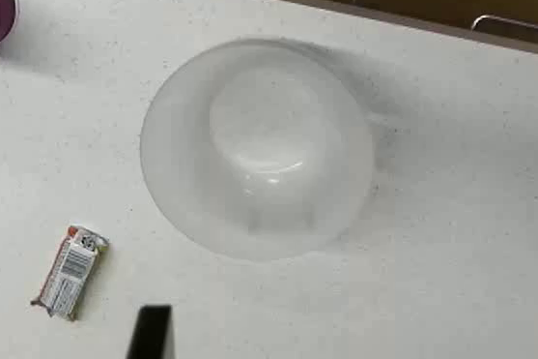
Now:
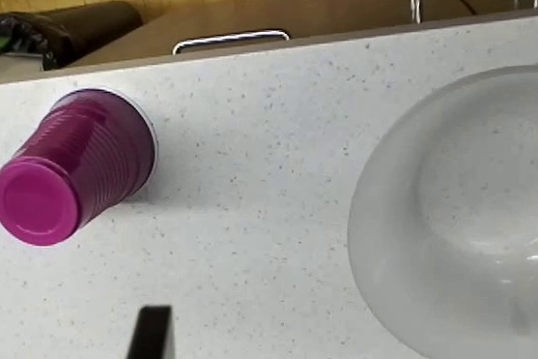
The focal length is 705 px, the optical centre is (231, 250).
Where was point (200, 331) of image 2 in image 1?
[21, 173]
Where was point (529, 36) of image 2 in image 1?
[310, 21]
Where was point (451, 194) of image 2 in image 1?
[233, 119]
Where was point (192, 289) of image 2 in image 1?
[22, 138]
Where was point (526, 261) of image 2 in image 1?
[267, 182]
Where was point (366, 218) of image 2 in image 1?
[158, 119]
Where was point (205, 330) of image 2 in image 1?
[26, 173]
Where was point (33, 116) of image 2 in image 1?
out of view
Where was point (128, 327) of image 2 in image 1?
out of view
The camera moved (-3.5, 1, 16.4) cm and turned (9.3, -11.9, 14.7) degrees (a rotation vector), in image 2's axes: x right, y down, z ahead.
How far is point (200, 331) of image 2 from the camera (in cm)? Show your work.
Match in image 1: (21, 173)
Lens distortion: small
Without the rotation = (21, 173) rotated by (-9.3, 11.9, -14.7) degrees = (174, 323)
Disparity in x = 174 - 200 = -26 px
Pixels from centre = 174 - 231 = -57 px
Depth = (focal length * move right - pixels from centre * move ahead) / disparity = (705 * (-3.5) - (-57) * 16.4) / (-26) = (-2467.5 - (-934.8)) / (-26) = -1532.7 / (-26) = 59.0 cm
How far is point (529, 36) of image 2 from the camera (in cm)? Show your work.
Match in image 1: (310, 21)
Lens distortion: small
Without the rotation = (310, 21) rotated by (-9.3, 11.9, -14.7) degrees = (409, 104)
Disparity in x = 409 - 529 = -120 px
Pixels from centre = 409 - 231 = 178 px
Depth = (focal length * move right - pixels from centre * move ahead) / disparity = (705 * (-3.5) - 178 * 16.4) / (-120) = (-2467.5 - 2919.2) / (-120) = -5386.7 / (-120) = 44.9 cm
